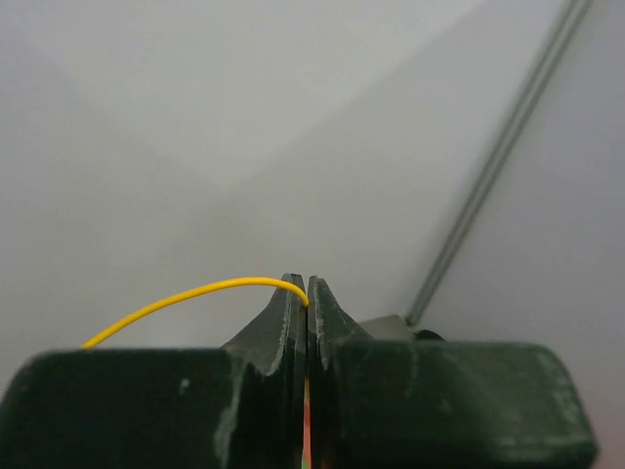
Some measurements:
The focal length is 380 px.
The depth at the spot at pixel (19, 233) is 49.0 cm.
The distance from the camera to the spot at pixel (32, 307) is 56.2 cm.
Looking through the camera, the spot at pixel (124, 365) is about 3.2 cm away.
The camera sees the spot at pixel (128, 136) at a depth of 48.0 cm.
